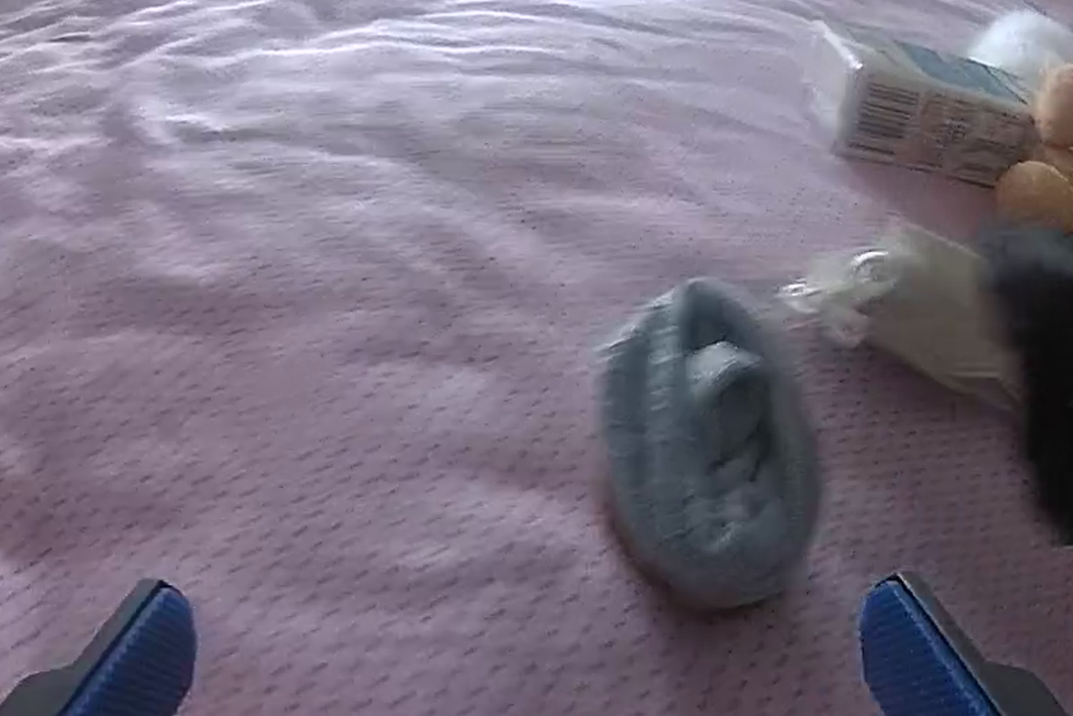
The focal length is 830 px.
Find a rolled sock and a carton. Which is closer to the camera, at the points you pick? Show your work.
Rolled sock: at (708, 445), depth ≈ 14.0 cm
Carton: at (930, 115), depth ≈ 28.3 cm
Comparison: 14.0 < 28.3
Answer: rolled sock
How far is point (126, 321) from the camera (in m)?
0.189
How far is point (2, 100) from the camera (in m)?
0.278
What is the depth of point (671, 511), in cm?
14.1
